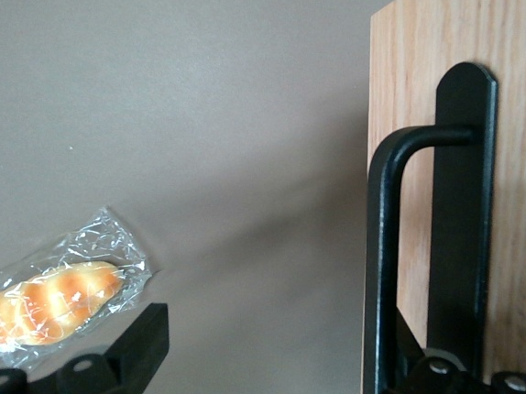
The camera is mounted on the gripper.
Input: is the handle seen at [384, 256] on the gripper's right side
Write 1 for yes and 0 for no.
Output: 1
